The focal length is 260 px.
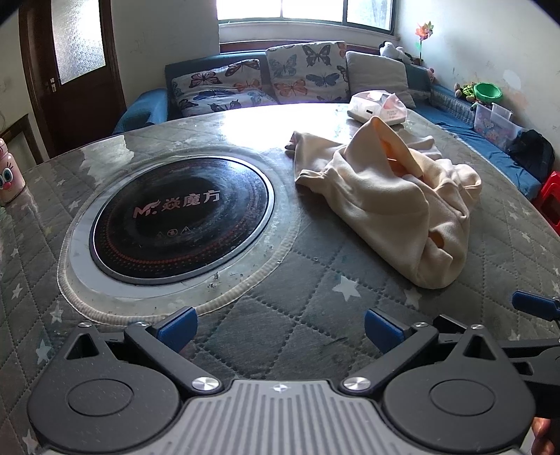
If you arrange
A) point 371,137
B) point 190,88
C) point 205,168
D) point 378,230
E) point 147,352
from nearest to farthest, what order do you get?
point 147,352, point 378,230, point 371,137, point 205,168, point 190,88

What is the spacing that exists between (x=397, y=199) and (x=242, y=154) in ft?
0.808

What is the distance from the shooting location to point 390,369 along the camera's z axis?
6.7 cm

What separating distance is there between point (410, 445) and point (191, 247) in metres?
0.247

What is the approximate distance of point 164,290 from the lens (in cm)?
21.4

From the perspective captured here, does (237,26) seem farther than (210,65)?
Yes

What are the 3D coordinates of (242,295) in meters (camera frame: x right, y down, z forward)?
(-0.032, 0.040, 0.209)

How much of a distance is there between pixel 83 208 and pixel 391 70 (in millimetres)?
2318

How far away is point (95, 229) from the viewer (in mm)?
271

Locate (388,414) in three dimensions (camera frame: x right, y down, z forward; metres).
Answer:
(0.025, 0.039, 0.047)

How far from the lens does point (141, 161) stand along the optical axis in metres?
0.383

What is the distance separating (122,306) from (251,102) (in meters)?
1.599

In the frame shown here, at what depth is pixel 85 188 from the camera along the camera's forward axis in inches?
13.21

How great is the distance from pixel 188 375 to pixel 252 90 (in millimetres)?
1851

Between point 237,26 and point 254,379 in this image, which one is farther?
point 237,26

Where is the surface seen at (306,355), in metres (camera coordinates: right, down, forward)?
(0.018, 0.078, 0.174)

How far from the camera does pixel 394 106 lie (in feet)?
1.547

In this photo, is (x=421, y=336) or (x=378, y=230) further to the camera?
(x=378, y=230)

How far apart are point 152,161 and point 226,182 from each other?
16.5 centimetres

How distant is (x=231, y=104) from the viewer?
4.664 feet

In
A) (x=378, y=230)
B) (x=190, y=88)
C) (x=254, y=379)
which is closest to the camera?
(x=254, y=379)

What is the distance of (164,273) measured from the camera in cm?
22.7

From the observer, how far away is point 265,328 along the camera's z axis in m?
0.189
